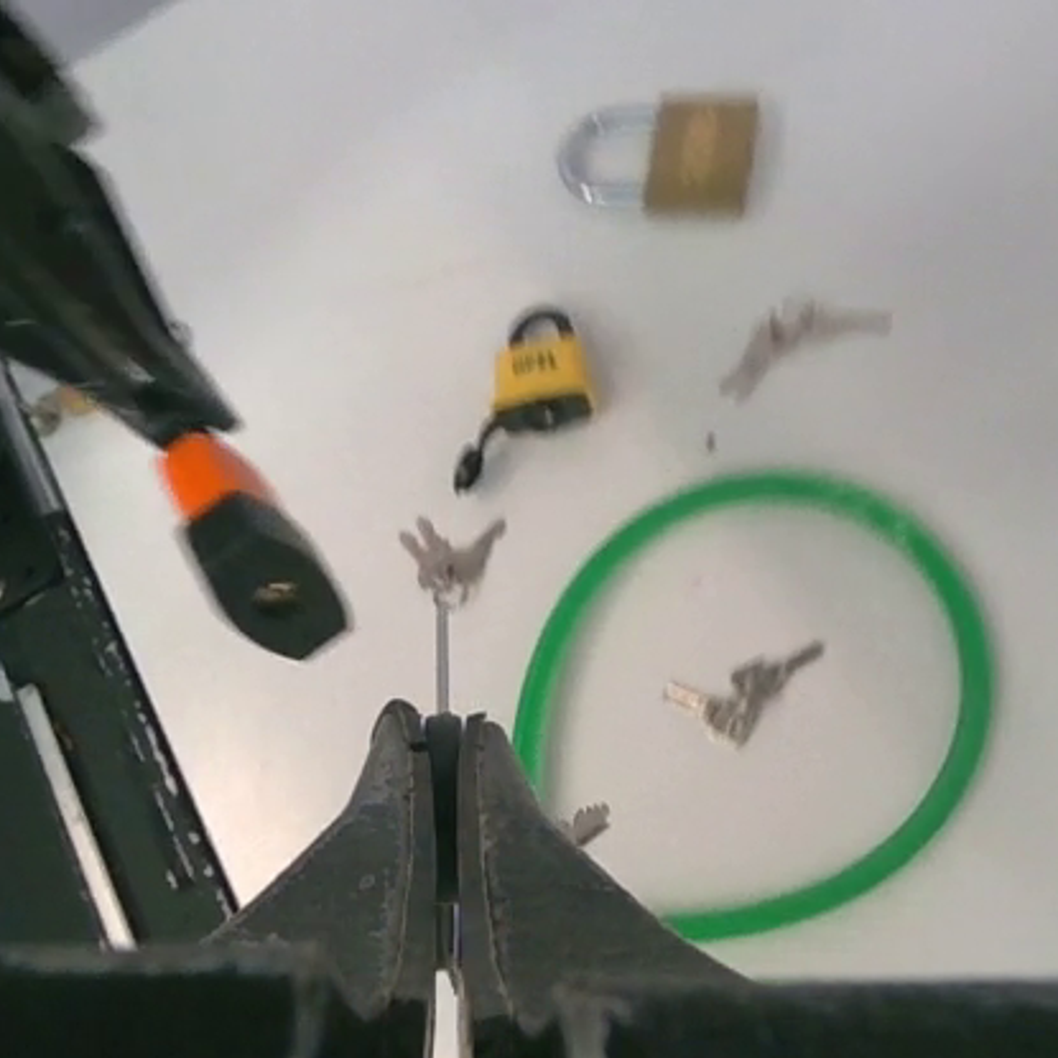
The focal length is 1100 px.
Based on the photo, the length of the small padlock near <704, 128> is estimated at 105 millimeters.
